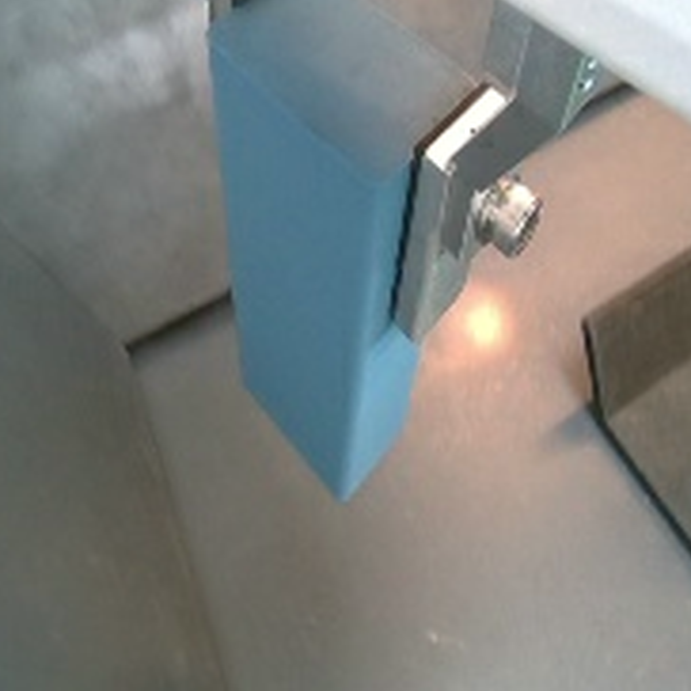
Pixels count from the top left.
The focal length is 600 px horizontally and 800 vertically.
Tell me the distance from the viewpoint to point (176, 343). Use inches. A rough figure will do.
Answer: roughly 13 in
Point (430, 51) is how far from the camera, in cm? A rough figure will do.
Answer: roughly 13 cm
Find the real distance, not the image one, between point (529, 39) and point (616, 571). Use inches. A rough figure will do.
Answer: roughly 9 in
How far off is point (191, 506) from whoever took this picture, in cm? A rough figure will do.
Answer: roughly 29 cm
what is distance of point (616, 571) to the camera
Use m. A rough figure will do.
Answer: roughly 0.28 m
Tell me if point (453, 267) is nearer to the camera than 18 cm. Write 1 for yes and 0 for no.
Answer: 1
